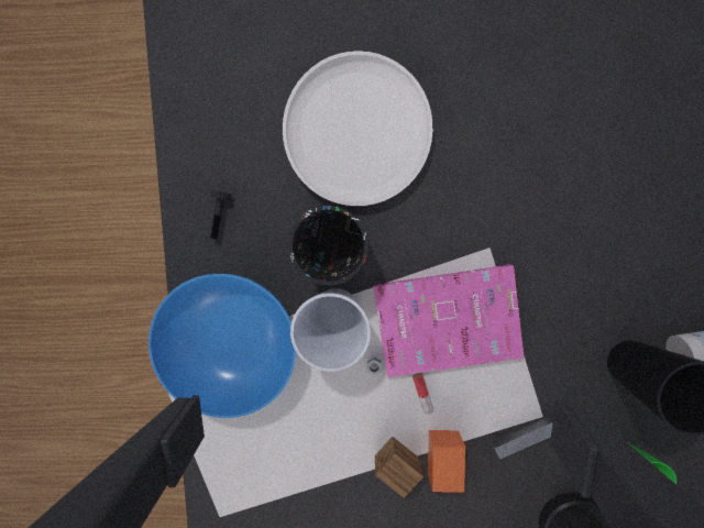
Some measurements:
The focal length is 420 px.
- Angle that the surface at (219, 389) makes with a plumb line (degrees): 41°
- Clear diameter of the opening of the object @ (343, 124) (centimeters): 17.4cm
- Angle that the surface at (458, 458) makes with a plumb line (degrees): 90°
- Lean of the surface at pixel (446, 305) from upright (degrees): 90°
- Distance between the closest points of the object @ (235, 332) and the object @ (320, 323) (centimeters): 1.0cm
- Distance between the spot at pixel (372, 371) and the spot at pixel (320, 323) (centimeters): 9.3cm
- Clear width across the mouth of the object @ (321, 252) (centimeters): 7.6cm
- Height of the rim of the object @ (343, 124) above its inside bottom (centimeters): 1.6cm
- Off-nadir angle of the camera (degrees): 7°
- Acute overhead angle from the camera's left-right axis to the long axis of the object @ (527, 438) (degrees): 27°
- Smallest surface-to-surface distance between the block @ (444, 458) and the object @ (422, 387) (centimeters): 3.2cm
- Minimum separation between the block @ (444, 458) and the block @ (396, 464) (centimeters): 1.2cm
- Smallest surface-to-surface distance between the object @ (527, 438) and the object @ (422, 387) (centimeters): 9.7cm
